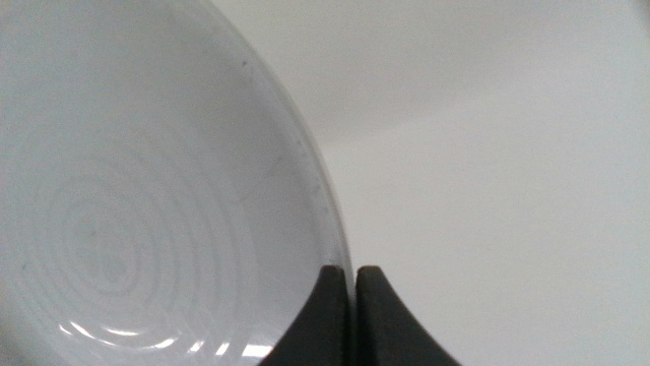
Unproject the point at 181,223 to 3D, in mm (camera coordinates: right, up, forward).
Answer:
(-40, -11, 136)

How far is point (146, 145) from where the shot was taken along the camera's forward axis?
13.3 centimetres

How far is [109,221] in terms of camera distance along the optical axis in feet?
0.463

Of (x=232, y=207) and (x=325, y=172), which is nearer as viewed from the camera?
(x=232, y=207)

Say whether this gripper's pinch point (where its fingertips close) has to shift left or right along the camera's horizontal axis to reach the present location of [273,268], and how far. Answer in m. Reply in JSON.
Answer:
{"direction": "left", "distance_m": 0.020}

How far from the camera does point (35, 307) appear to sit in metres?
0.156

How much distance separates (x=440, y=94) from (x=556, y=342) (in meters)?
0.127

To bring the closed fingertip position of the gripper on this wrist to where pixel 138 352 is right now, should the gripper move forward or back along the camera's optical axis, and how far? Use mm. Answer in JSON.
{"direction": "forward", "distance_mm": 30}

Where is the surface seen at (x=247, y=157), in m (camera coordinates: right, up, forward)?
(-0.020, 0.008, 0.129)

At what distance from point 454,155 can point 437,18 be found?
0.064m

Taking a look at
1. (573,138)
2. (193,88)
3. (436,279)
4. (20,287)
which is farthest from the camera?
(436,279)

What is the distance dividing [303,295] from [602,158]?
0.153 metres

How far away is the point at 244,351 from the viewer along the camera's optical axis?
0.140m

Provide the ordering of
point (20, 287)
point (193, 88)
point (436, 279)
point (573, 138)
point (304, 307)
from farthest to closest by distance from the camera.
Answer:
point (436, 279), point (573, 138), point (20, 287), point (193, 88), point (304, 307)

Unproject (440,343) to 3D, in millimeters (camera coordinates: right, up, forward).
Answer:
(60, -78, 227)

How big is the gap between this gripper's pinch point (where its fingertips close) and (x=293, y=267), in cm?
2.2

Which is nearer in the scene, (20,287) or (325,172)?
(20,287)

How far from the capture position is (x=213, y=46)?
23.7 centimetres

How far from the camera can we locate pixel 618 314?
0.206 meters

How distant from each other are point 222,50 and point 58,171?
0.398ft

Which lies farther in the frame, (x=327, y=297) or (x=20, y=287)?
(x=20, y=287)

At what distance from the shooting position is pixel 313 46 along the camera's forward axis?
0.233 m

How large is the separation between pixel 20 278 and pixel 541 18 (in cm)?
23.0

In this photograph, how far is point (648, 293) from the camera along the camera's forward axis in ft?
0.666

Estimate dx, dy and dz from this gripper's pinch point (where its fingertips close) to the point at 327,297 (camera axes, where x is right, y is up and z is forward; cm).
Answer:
(-0.5, 0.8, -2.0)

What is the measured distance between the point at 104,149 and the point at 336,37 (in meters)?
0.134

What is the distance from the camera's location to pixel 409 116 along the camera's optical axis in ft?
0.736
